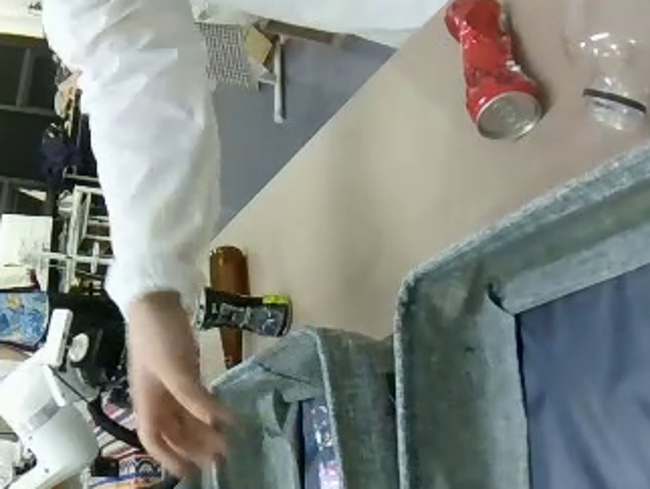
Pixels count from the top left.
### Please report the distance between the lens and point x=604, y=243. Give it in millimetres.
450 mm

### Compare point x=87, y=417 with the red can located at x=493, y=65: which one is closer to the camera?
The red can located at x=493, y=65

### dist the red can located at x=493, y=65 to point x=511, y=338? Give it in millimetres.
210 mm

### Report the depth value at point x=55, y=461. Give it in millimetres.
1004 mm

